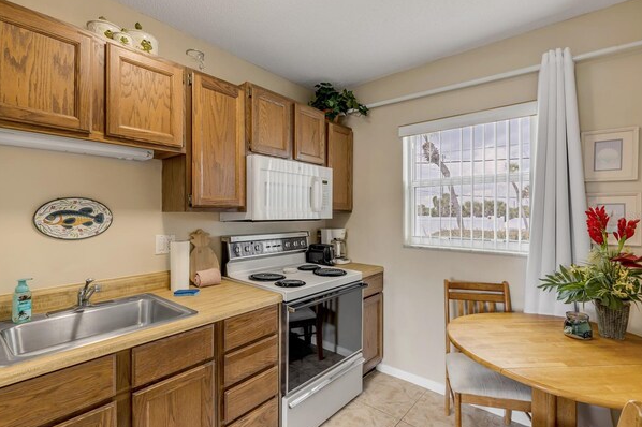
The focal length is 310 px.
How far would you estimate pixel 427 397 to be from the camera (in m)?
2.38

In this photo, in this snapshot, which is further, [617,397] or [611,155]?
[611,155]

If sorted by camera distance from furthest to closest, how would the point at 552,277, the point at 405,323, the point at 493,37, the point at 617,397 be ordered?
the point at 405,323, the point at 493,37, the point at 552,277, the point at 617,397

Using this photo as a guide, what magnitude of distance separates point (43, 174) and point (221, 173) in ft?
2.79

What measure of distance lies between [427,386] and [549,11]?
2.72 meters

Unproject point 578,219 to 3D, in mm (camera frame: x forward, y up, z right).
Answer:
(1800, -35, 1496)

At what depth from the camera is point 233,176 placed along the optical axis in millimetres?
2011

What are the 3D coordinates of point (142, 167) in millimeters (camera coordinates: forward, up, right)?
(1897, 276, -1085)

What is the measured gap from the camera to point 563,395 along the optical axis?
1102 millimetres

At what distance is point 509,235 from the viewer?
2.19 metres

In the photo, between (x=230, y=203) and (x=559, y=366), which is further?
(x=230, y=203)

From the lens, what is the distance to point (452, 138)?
2445 mm

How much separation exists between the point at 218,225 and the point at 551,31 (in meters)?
2.57

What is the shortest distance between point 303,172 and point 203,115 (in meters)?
0.83

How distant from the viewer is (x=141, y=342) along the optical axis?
1245 mm

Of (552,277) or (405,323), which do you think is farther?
(405,323)

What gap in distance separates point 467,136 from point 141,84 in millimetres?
2177

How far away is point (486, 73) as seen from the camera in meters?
2.24

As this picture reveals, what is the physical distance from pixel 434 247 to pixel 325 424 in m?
1.49

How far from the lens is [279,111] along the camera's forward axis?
7.49 feet

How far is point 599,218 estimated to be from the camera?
1.53 meters

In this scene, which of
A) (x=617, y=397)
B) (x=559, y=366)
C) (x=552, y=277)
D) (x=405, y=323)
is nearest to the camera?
(x=617, y=397)

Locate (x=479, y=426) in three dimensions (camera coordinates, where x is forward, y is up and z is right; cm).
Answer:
(205, -142, 105)
